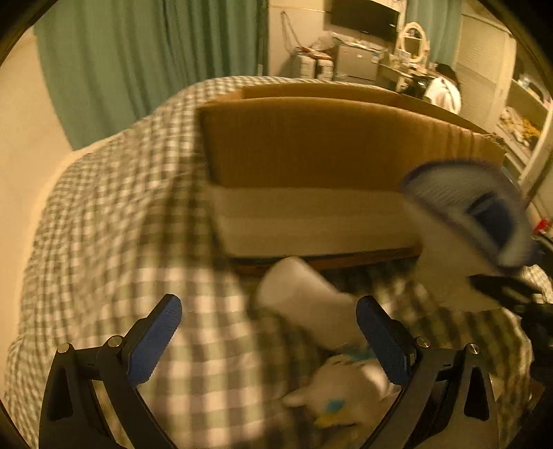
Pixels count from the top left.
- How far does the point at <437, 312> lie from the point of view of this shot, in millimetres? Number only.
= 128
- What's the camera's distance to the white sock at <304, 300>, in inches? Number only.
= 4.3
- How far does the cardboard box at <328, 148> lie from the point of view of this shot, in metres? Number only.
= 0.076
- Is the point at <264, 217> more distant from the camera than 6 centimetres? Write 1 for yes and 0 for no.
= 1
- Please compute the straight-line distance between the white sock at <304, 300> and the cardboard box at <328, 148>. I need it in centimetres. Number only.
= 7.6
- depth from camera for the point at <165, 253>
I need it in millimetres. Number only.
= 136
